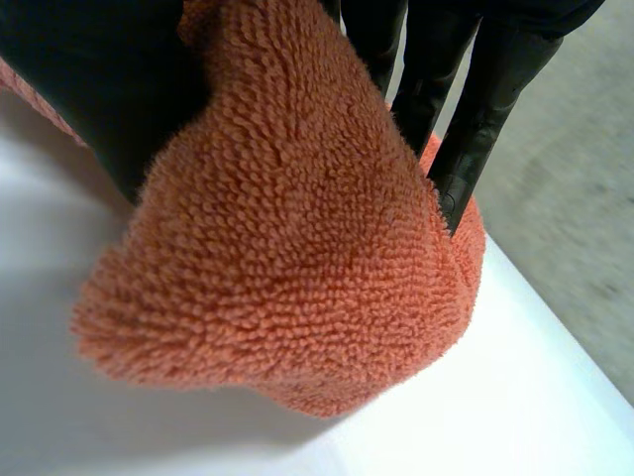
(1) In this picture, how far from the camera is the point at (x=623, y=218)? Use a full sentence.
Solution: In this image, the depth of the point at (x=623, y=218) is roughly 51.3 centimeters.
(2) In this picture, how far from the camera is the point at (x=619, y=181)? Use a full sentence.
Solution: In this image, the depth of the point at (x=619, y=181) is roughly 51.7 centimeters.
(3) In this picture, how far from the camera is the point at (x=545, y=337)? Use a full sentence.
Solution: In this image, the depth of the point at (x=545, y=337) is roughly 41.7 centimeters.
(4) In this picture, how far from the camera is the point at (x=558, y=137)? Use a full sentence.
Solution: In this image, the depth of the point at (x=558, y=137) is roughly 56.1 centimeters.
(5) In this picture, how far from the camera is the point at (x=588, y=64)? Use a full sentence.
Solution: In this image, the depth of the point at (x=588, y=64) is roughly 54.0 centimeters.
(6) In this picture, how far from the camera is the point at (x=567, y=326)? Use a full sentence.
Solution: In this image, the depth of the point at (x=567, y=326) is roughly 54.6 centimeters.
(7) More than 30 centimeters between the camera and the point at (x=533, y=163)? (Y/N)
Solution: Y
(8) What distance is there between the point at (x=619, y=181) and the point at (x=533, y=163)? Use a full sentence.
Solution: The point at (x=533, y=163) lies at a distance from the point at (x=619, y=181) of about 10.8 centimeters.
